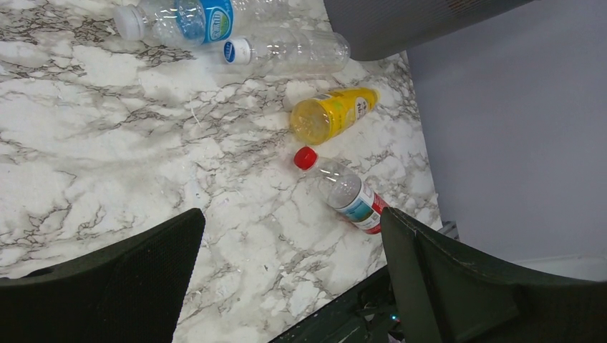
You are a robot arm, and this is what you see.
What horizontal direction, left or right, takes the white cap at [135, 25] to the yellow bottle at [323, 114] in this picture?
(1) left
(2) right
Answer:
(2)
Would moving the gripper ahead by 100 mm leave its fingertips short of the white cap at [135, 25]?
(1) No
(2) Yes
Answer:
(2)
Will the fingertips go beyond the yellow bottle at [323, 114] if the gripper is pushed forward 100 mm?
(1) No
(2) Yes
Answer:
(1)
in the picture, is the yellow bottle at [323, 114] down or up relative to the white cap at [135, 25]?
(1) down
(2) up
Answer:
(1)
